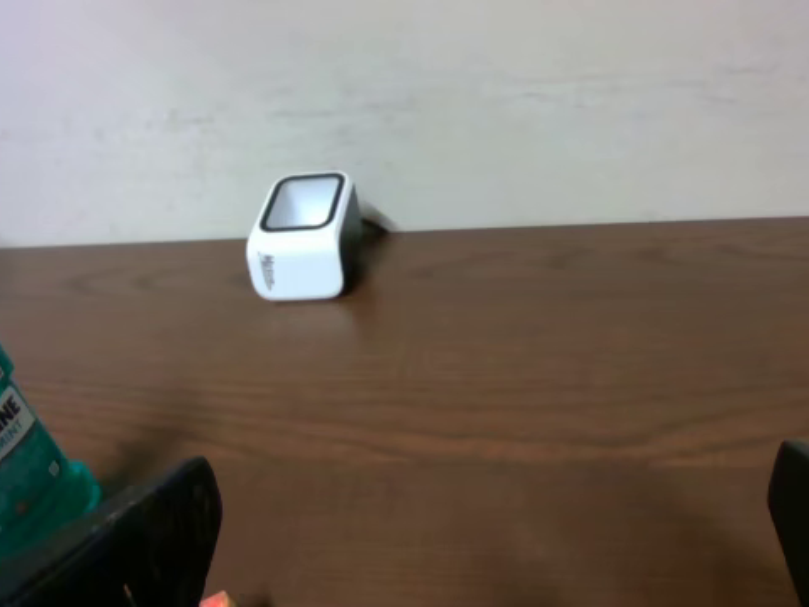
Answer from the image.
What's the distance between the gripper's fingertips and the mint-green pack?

28.5 centimeters

